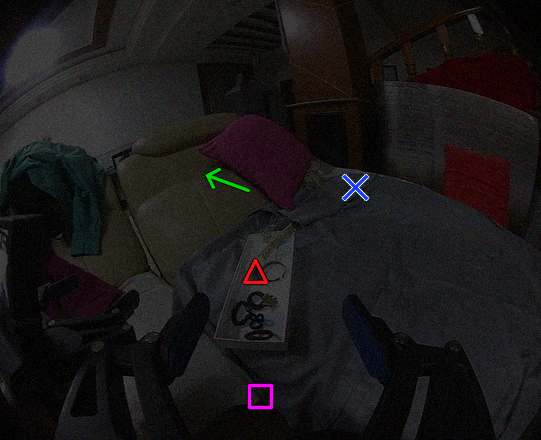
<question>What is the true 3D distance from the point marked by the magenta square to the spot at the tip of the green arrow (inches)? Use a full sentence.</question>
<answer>The point marked by the magenta square and the spot at the tip of the green arrow are 27.5 in apart.</answer>
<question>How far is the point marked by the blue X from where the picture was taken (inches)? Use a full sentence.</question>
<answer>The point marked by the blue X is at a depth of 29.6 in.</answer>
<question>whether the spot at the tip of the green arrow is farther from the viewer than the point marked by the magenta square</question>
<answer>Yes.</answer>
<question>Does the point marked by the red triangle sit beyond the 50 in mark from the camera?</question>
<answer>No.</answer>
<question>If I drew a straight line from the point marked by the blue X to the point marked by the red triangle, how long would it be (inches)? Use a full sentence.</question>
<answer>Between the point marked by the blue X and the point marked by the red triangle, the distance is 20.4 in.</answer>
